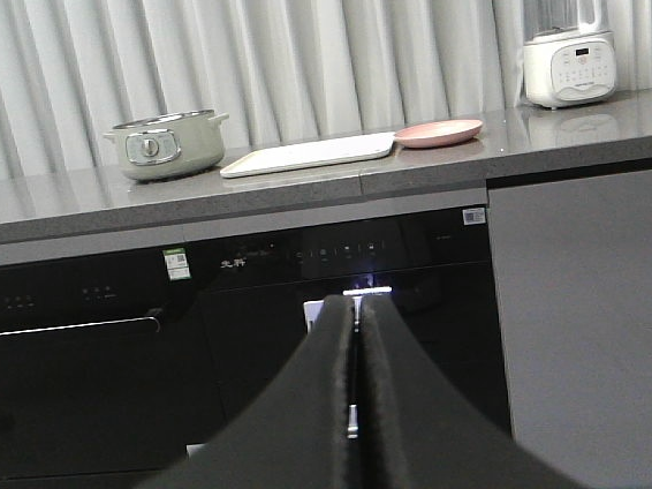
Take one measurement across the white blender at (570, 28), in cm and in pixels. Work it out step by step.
Actual span ≈ 21.8 cm
Endpoints: (524, 32), (608, 25)
Span in pixels = sqrt((608 - 524)^2 + (32 - 25)^2) = 84 px
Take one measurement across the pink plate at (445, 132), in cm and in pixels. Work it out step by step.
Actual span ≈ 18.0 cm
Endpoints: (394, 140), (481, 127)
Span in pixels = sqrt((481 - 394)^2 + (140 - 127)^2) = 88 px
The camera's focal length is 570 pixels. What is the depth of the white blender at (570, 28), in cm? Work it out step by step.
Distance = focal length * actual span / span in pixels = 570 * 21.8 / 84 = 147.9 cm
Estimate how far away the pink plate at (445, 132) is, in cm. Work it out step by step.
Distance = focal length * actual span / span in pixels = 570 * 18.0 / 88 = 116.6 cm
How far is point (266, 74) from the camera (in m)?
1.654
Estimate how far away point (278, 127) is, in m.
1.696
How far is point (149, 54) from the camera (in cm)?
168.7
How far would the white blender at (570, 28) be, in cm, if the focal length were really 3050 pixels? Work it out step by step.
Distance = focal length * actual span / span in pixels = 3050 * 21.8 / 84 = 791.5 cm
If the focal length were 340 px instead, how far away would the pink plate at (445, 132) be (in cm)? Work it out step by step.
Distance = focal length * actual span / span in pixels = 340 * 18.0 / 88 = 69.5 cm
